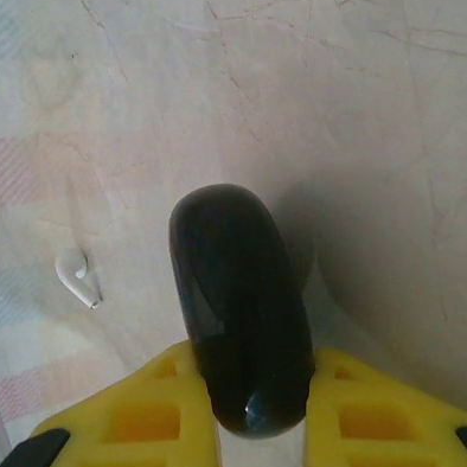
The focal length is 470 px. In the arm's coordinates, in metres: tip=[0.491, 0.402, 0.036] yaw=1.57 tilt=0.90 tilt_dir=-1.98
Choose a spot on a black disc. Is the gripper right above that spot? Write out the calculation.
Black disc: at (232, 295)
Where the gripper would land: (323, 349)
Gap right in the image ≈ 0.007 m (as if seen from straight overhead; perspective puts the point's pixel left of the landing spot)
Gap up in the image ≈ 0.022 m
Image right, in the arm's axes = (cos(yaw), sin(yaw)) = (cos(1.57), sin(1.57)) = (0.001, 1.000)
Image up, in the arm's axes = (-sin(yaw), cos(yaw)) = (-1.000, 0.001)
Move = gap right × image right + gap up × image up = 0.007 × (0.001, 1.000) + 0.022 × (-1.000, 0.001) = (-0.022, 0.007) m
Target = tip + move = (0.491, 0.402) + (-0.022, 0.007) = (0.469, 0.409) m
Length of the move = √((-0.022)² + 0.007²) = 0.023 m
Lined up (within 0.02 m)? 0.023 ≥ 0.02, so no
